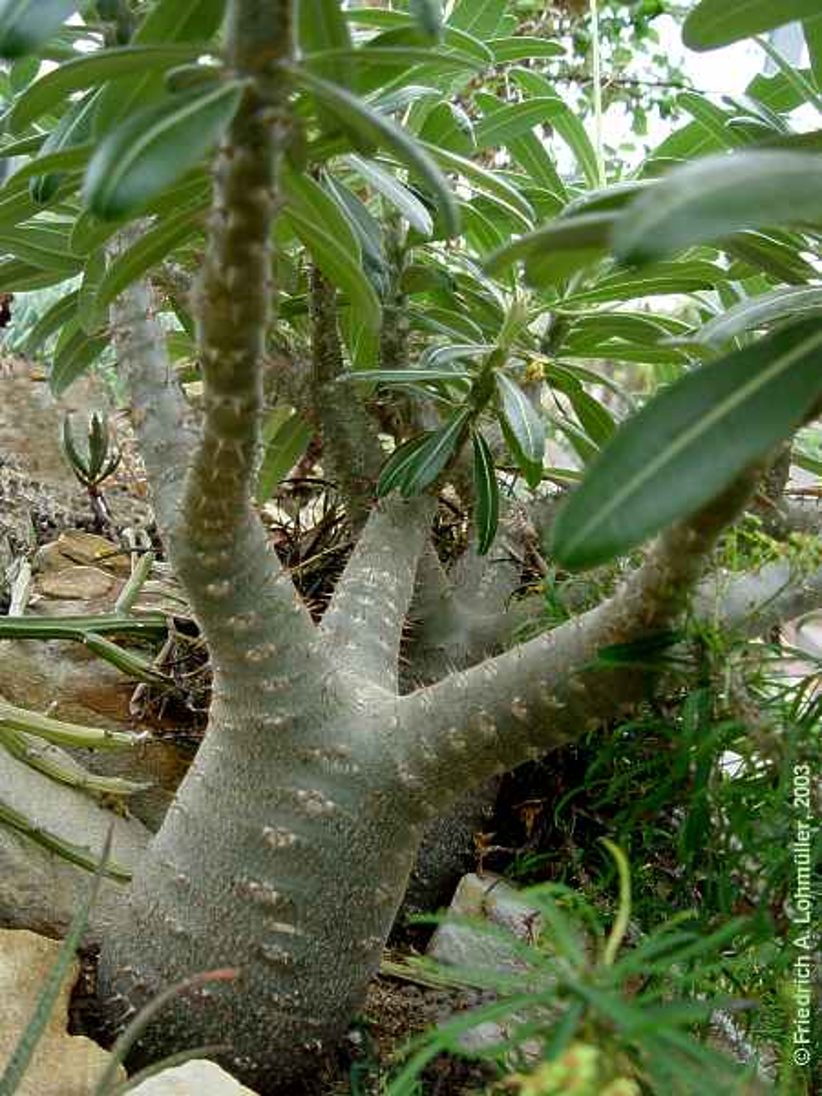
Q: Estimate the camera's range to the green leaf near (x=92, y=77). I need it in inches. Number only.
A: 28.8
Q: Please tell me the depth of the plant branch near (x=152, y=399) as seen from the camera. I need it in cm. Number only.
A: 89.6
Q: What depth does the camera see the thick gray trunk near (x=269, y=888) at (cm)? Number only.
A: 87.3
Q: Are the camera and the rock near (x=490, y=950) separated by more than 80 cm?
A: Yep
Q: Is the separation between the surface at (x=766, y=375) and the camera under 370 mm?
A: Nope
